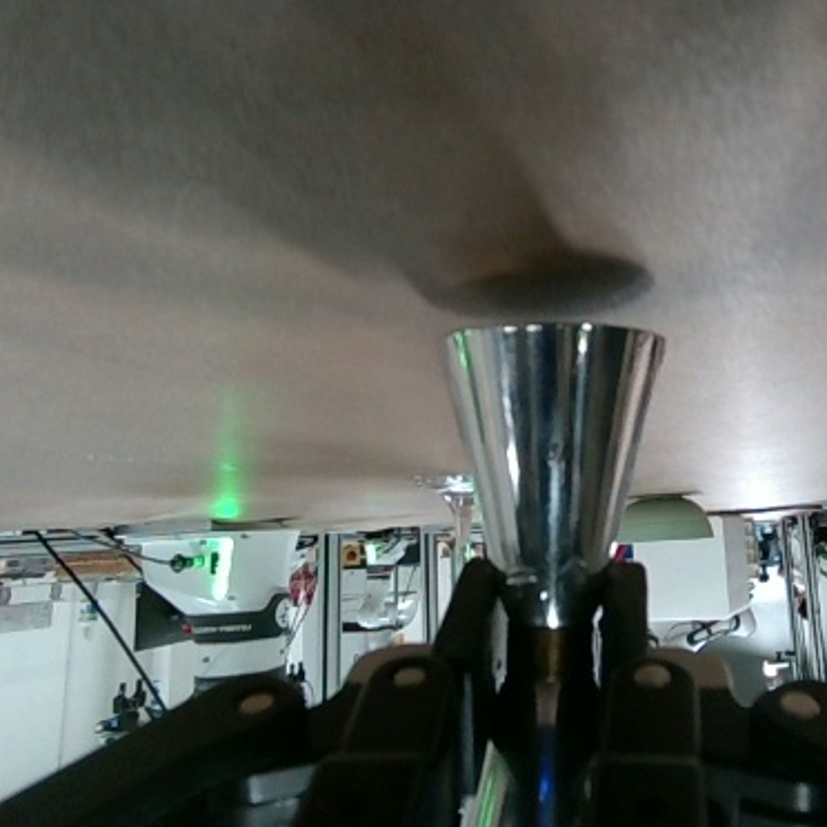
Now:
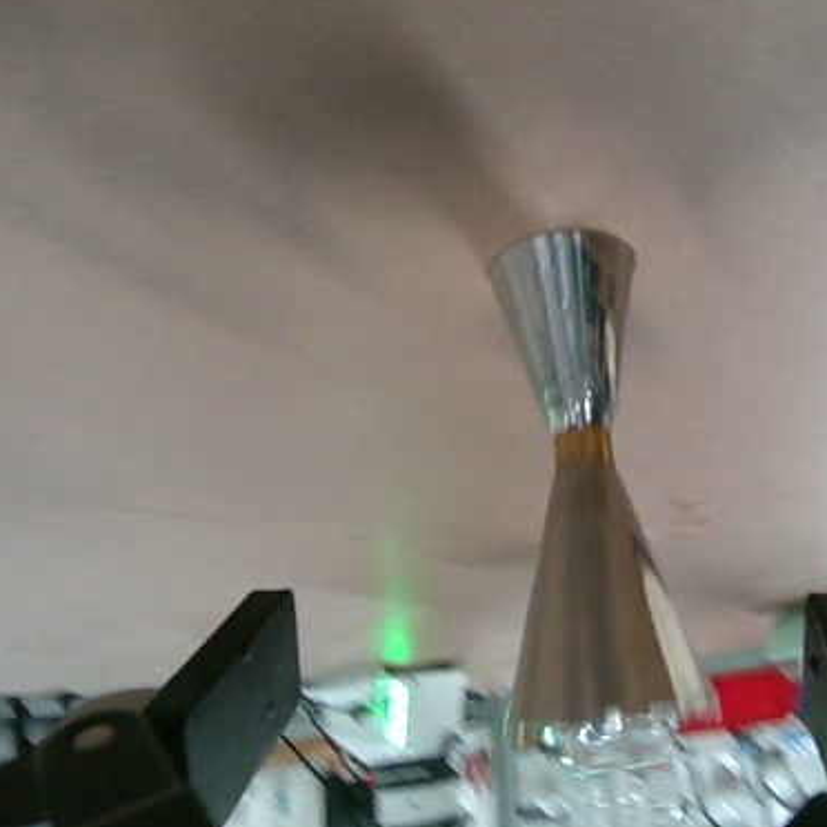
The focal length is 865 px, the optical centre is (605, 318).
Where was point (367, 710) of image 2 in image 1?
[188, 560]
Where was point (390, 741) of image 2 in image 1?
[212, 591]
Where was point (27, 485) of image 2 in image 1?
out of view
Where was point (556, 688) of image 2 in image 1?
out of view
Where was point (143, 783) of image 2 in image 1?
on the gripper
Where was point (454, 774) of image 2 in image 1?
[279, 627]
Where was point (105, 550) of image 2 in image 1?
out of view
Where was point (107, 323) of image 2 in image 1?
out of view
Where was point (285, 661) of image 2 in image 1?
on the gripper
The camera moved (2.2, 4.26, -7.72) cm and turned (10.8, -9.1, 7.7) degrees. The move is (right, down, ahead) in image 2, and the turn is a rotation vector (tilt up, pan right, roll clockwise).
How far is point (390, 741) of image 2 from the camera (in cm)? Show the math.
Same point in image 1: (212, 591)
Lens distortion: small
Corrected for the turn = (212, 591) rotated by (-10.8, 9.1, -7.7) degrees = (393, 807)
Parallax in y = 807 - 741 = 66 px
Pixels from centre = 807 - 318 = 489 px
Depth = (focal length × move down - pixels from centre × move ahead) / parallax = (865 × 4.26 - 489 × (-7.72)) / 66 = (3684.9 - (-3775.08)) / 66 = 7459.98 / 66 = 113.0 cm
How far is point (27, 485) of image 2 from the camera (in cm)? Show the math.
Same point in image 1: out of view, so can't triangulate
Depth ≈ 33.2 cm
